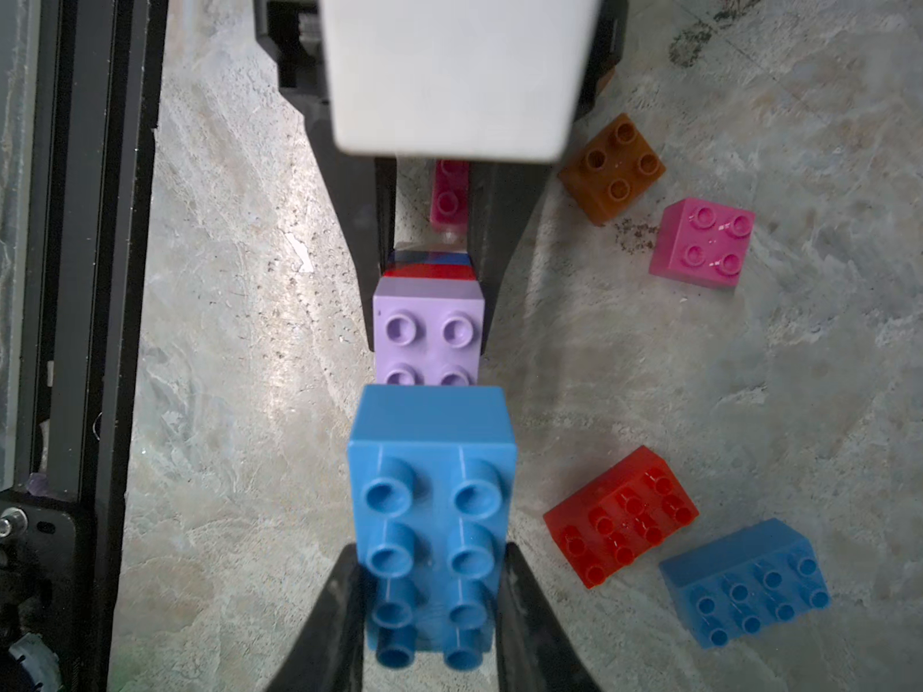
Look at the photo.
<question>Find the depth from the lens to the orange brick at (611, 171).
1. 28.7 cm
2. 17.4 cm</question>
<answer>2</answer>
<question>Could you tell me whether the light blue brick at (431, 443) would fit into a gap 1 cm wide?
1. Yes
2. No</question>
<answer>2</answer>
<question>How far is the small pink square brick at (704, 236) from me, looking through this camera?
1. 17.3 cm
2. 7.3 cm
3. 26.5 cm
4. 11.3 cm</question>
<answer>1</answer>
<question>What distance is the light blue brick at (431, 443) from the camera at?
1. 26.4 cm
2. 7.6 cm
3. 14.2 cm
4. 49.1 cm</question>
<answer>2</answer>
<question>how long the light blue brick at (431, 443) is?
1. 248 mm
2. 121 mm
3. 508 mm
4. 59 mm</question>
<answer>4</answer>
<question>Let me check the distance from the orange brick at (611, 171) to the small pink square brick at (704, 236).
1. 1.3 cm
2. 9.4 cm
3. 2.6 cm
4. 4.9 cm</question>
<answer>4</answer>
